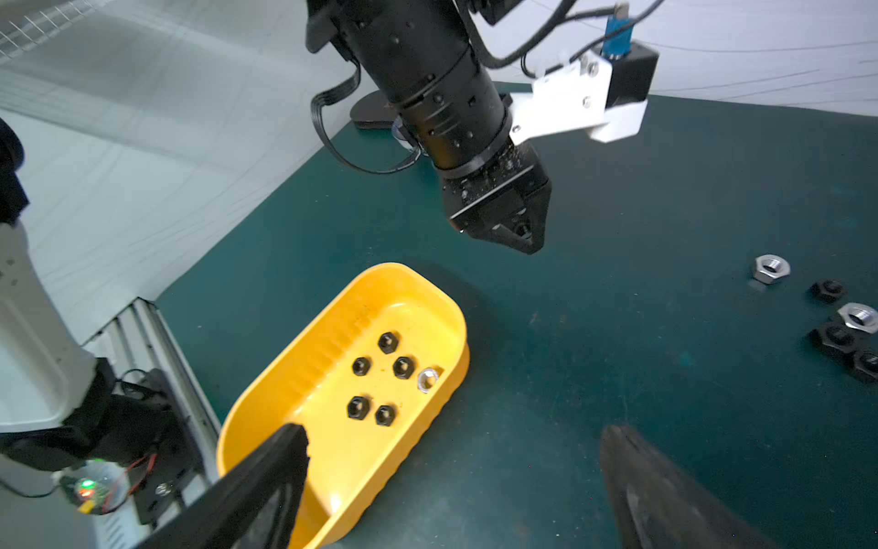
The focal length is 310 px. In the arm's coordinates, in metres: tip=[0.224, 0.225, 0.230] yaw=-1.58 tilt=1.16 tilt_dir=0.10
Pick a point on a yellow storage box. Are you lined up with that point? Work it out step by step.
Yellow storage box: at (333, 456)
Going straight down, the gripper lands at: (511, 506)
Error right in the picture ≈ -0.175 m
Error up in the picture ≈ 0.039 m
Picture right, in the arm's axes = (cos(yaw), sin(yaw)) = (cos(-1.58), sin(-1.58)) = (-0.009, -1.000)
Picture up, in the arm's axes = (-sin(yaw), cos(yaw)) = (1.000, -0.009)
Move = error right × picture right + error up × picture up = -0.175 × (-0.009, -1.000) + 0.039 × (1.000, -0.009) = (0.041, 0.175) m
Goal = tip + move = (0.224, 0.225) + (0.041, 0.175) = (0.265, 0.400) m
Distance to move = √(0.041² + 0.175²) = 0.180 m
Lined up (within 0.02 m)? 0.180 ≥ 0.02, so no
